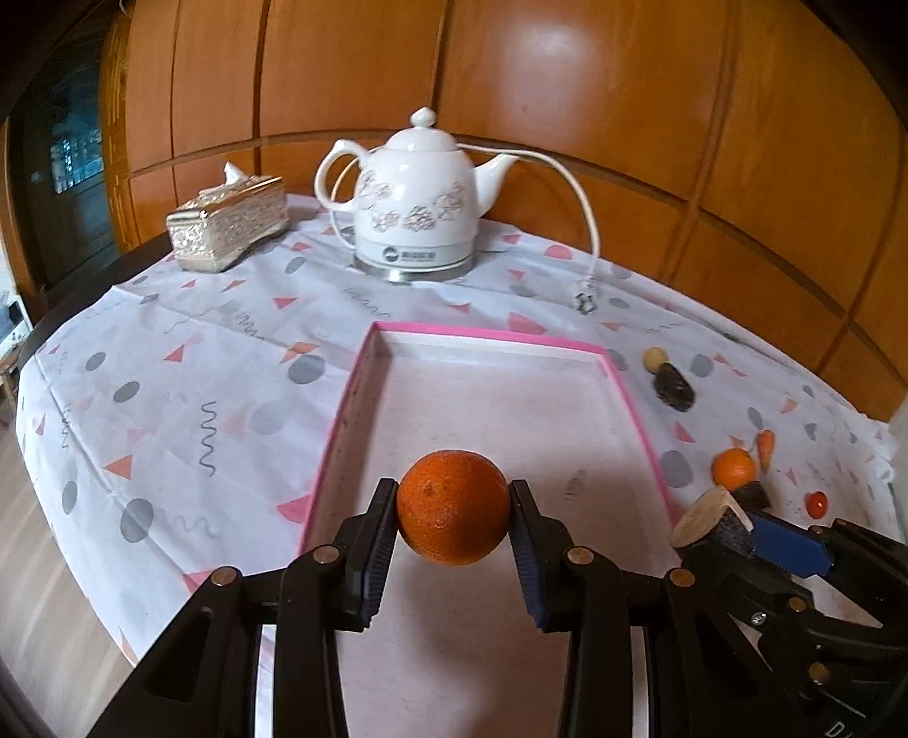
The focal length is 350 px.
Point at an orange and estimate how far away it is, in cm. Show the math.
Pixel: (452, 495)
Edge pixels: (396, 507), (509, 507)
Span in pixels = 509 - 396 = 113 px
Physical span ≈ 3.5 cm
Depth = focal length * physical span / span in pixels = 350 * 3.5 / 113 = 10.8 cm
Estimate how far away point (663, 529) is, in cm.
16.4
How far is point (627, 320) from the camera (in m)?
0.377
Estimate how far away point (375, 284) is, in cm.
36.1
